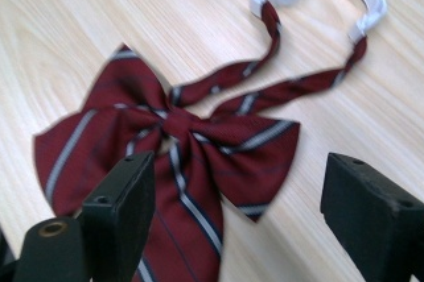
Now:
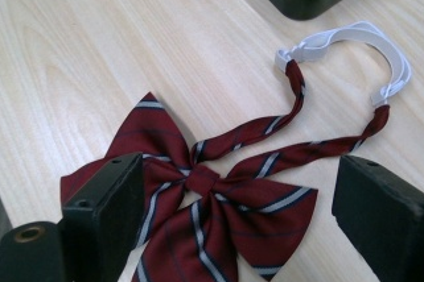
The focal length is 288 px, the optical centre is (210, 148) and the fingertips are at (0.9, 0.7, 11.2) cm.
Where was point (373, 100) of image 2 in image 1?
[351, 37]
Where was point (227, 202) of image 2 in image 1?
[208, 142]
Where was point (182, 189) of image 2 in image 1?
[160, 133]
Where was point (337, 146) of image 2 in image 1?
[317, 82]
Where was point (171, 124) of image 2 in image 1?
[146, 71]
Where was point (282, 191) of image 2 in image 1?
[264, 127]
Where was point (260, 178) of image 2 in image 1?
[242, 116]
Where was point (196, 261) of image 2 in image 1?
[178, 206]
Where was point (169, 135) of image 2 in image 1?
[145, 82]
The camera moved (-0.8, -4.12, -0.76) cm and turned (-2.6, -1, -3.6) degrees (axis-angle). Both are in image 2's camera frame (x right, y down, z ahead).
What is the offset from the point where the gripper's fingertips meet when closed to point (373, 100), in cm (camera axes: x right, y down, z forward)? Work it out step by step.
In image 1: (351, 37)
Lens distortion: small
Corrected for the turn = (351, 37) rotated by (2.6, 1, 3.6) degrees = (367, 30)
Parallax in y = 30 − 100 = -70 px
Pixels from centre = 30 − 148 = -118 px
Depth = (focal length × move down − pixels from centre × move ahead) / parallax = (288 × (-4.12) − (-118) × (-0.76)) / (-70) = (-1186.56 − 89.68) / (-70) = -1276.24 / (-70) = 18.2 cm
Right of the camera = (x − centre x) × depth / focal length = (373 − 210) × 18.2 / 288 = 10.3 cm
Down from the camera = (y − centre y) × depth / focal length = (100 − 148) × 18.2 / 288 = -3.0 cm
Offset = (right, down, depth) − fingertips = (10.3, -3.0, 18.2) − (0.9, 0.7, 11.2) = (9.4, -3.7, 7.0) cm
Between the fingers? no
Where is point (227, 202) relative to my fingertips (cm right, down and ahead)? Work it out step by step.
In image 1: (208, 142)
Lens distortion: small
Corrected for the turn = (208, 142) rotated by (2.6, 1, 3.6) degrees = (214, 129)
Parallax in y = 129 − 202 = -73 px
Pixels from centre = 129 − 148 = -19 px
Depth = (focal length × move down − pixels from centre × move ahead) / parallax = (288 × (-4.12) − (-19) × (-0.76)) / (-73) = (-1186.56 − 14.44) / (-73) = -1201 / (-73) = 16.5 cm
Right of the camera = (x − centre x) × depth / focal length = (227 − 210) × 16.5 / 288 = 1.0 cm
Down from the camera = (y − centre y) × depth / focal length = (202 − 148) × 16.5 / 288 = 3.1 cm
Offset = (right, down, depth) − fingertips = (1.0, 3.1, 16.5) − (0.9, 0.7, 11.2) = (0.1, 2.4, 5.3) cm
Between the fingers? no
